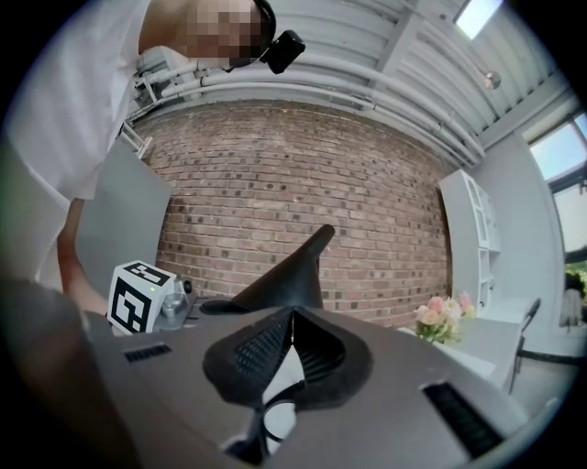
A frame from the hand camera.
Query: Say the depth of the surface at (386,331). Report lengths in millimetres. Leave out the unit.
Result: 63
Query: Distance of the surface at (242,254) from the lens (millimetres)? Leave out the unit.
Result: 699
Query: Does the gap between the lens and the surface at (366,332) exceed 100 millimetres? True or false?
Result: false
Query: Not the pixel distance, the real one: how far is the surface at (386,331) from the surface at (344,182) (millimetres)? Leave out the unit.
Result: 924
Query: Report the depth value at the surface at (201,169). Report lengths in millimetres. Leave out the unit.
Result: 780
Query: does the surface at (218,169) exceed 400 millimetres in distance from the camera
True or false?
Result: true
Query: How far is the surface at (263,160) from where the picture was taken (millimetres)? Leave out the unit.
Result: 829
